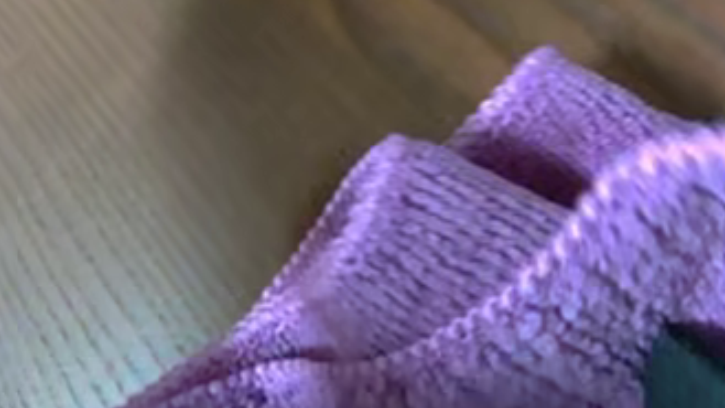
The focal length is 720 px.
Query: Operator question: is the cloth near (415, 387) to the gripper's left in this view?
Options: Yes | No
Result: No
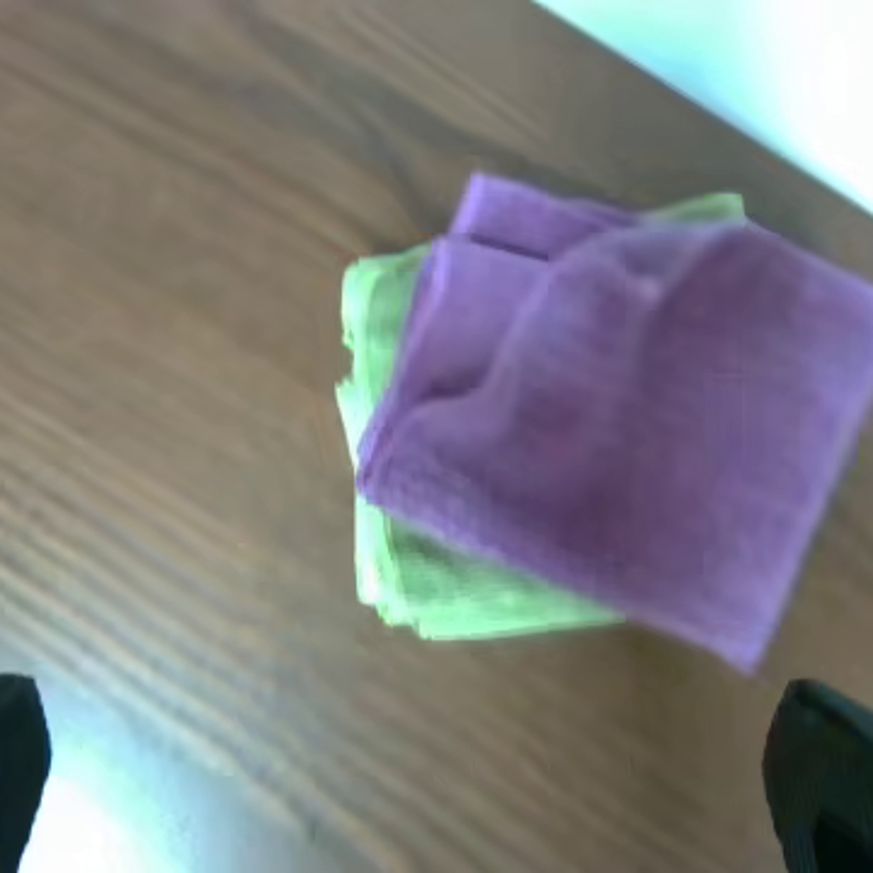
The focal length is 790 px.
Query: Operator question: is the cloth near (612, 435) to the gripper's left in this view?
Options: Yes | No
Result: No
